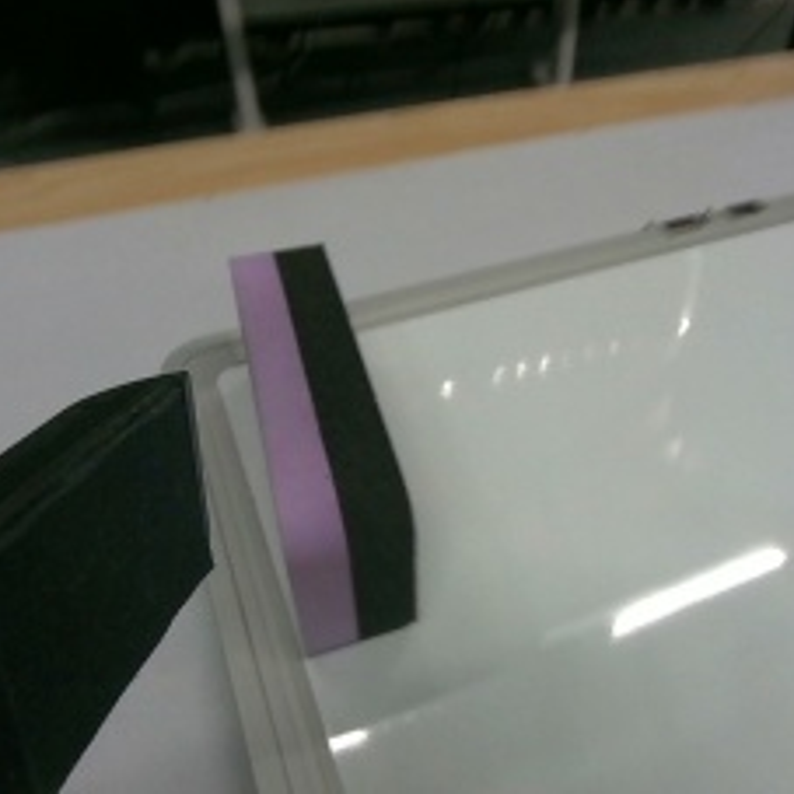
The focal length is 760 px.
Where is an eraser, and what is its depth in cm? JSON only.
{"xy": [327, 442], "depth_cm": 16.8}
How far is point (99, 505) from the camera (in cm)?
6.9
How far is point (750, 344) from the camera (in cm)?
27.8
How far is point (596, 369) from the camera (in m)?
0.264
